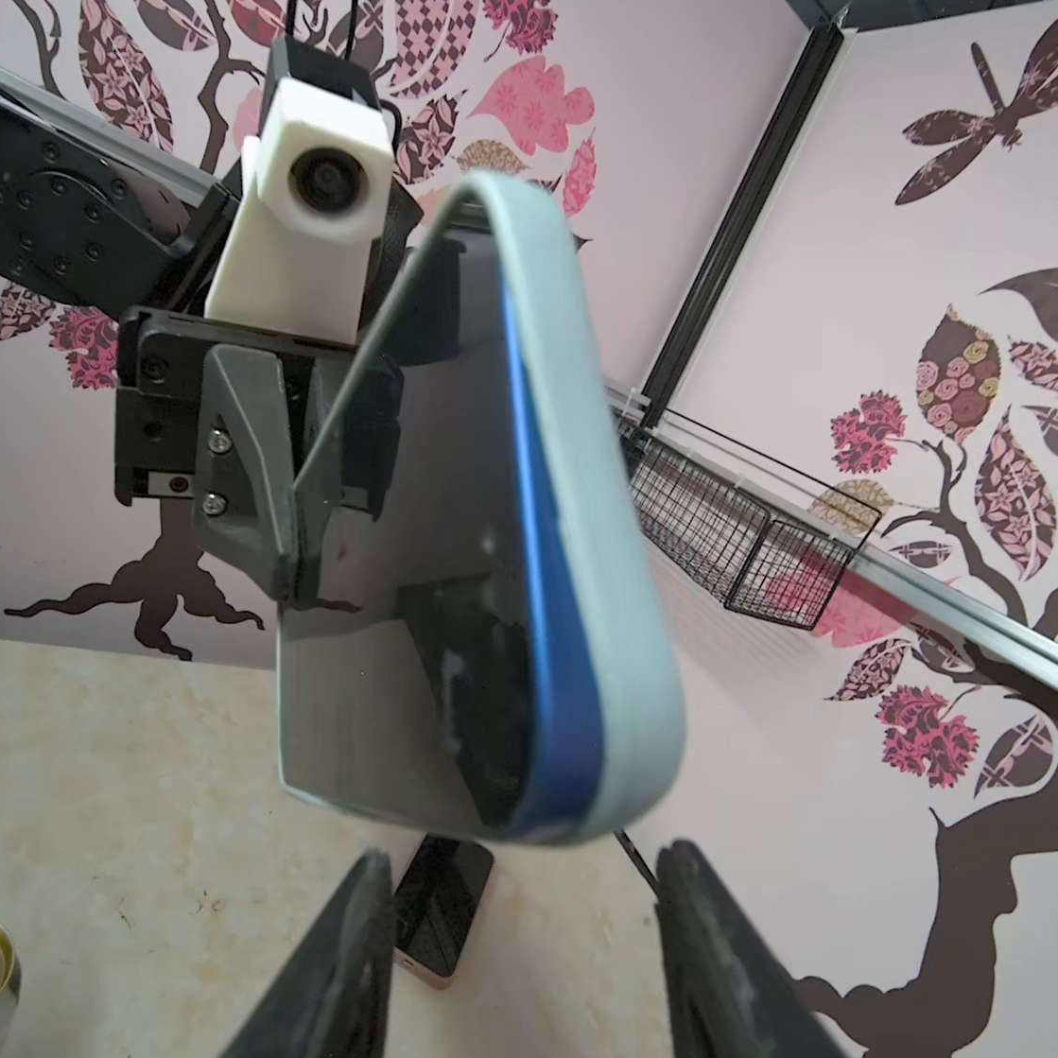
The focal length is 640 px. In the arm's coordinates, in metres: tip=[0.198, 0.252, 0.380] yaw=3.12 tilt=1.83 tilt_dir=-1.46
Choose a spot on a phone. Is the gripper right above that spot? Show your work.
Phone: pixel (477, 665)
Going straight down, the gripper lands: below the image
Gap right in the image ≈ -0.024 m
Gap up in the image ≈ -0.021 m, after correcting for the viewing angle (in raw pixels, the point is above the landing spot)
Image right, in the arm's axes = (cos(yaw), sin(yaw)) = (cos(3.12), sin(3.12)) = (-1.000, 0.022)
Image up, in the arm's axes = (-sin(yaw), cos(yaw)) = (-0.022, -1.000)
Move = gap right × image right + gap up × image up = -0.024 × (-1.000, 0.022) + (-0.021) × (-0.022, -1.000) = (0.024, 0.020) m
Target = tip + move = (0.198, 0.252) + (0.024, 0.020) = (0.222, 0.272) m
Length of the move = √(0.024² + 0.020²) = 0.031 m
Lined up (within 0.02 m)? 0.031 ≥ 0.02, so no
